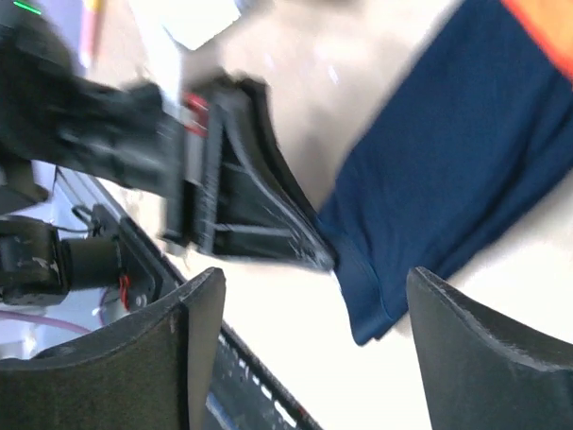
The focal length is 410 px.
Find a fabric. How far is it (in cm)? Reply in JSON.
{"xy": [494, 117], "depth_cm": 19.2}
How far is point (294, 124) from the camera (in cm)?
30.8
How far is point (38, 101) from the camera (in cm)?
20.1
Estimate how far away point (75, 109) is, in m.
0.22
